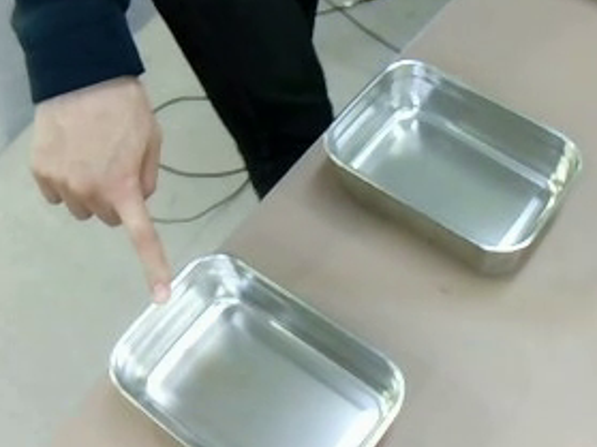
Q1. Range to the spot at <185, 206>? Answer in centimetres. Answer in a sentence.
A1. The distance from the camera to the spot at <185, 206> is 175.3 centimetres.

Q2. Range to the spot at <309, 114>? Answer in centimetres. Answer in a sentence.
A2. The distance from the camera to the spot at <309, 114> is 117.5 centimetres.

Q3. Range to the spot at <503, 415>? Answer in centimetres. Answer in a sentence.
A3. The distance from the camera to the spot at <503, 415> is 53.1 centimetres.

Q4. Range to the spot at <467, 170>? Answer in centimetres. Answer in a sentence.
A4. The distance from the camera to the spot at <467, 170> is 64.6 centimetres.

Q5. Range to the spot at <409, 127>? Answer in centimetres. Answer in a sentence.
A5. The distance from the camera to the spot at <409, 127> is 67.5 centimetres.

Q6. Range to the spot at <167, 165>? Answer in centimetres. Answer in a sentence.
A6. The distance from the camera to the spot at <167, 165> is 181.3 centimetres.

